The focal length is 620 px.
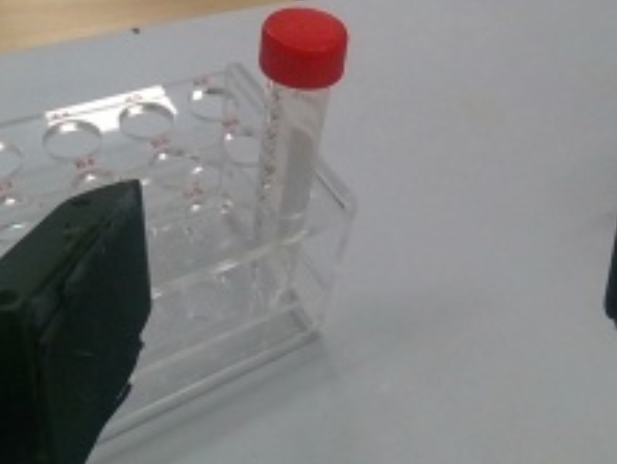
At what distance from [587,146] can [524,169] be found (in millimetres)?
51

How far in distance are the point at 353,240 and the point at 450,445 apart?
95mm

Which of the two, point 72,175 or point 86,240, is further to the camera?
point 72,175

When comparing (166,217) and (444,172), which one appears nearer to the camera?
(166,217)

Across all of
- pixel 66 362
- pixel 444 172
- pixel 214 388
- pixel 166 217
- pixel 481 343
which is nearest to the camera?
pixel 66 362

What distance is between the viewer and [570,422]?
0.231m

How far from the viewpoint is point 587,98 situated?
37.7 cm

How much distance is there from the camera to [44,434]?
6.7 cm

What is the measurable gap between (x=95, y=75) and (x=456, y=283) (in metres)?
0.213

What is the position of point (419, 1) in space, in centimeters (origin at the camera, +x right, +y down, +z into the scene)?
(7.8, -16.3, 42.8)

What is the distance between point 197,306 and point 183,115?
6.3 cm

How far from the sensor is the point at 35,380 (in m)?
0.066

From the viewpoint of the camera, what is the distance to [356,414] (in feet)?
0.727

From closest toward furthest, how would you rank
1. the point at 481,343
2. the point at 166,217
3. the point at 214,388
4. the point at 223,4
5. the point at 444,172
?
the point at 166,217
the point at 214,388
the point at 481,343
the point at 444,172
the point at 223,4

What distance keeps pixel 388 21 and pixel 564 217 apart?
18.2 cm

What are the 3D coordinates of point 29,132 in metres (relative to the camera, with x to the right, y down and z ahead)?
(-0.087, -0.031, 0.191)

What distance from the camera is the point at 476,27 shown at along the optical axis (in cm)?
41.5

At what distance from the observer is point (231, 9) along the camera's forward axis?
424mm

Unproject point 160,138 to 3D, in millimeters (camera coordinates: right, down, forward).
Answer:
(-47, -30, 197)

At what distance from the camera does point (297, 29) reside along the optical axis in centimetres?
14.5

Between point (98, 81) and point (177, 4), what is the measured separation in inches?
5.05

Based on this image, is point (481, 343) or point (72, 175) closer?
point (72, 175)

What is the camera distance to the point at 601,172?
33.1 cm
